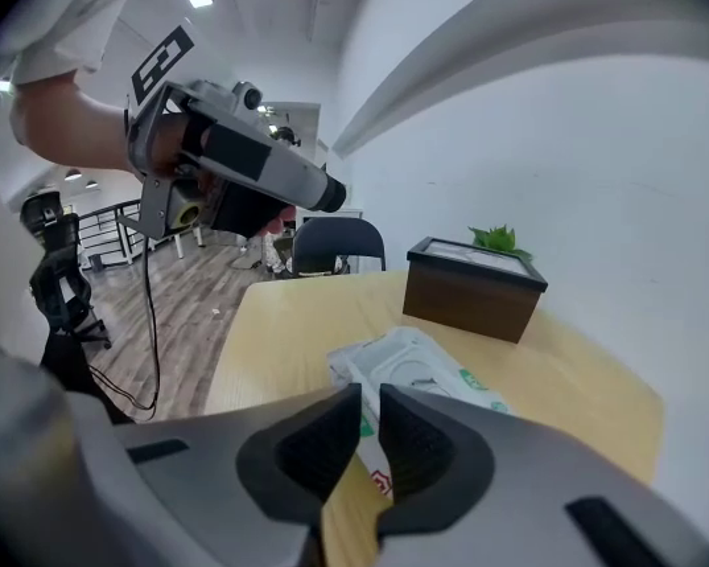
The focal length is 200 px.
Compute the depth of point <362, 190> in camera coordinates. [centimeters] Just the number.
168
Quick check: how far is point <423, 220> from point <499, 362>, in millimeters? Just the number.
730
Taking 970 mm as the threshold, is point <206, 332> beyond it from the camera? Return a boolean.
true
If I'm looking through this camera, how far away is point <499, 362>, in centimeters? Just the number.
22
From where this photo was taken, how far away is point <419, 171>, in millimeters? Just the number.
821
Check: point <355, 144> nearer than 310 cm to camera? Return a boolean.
true
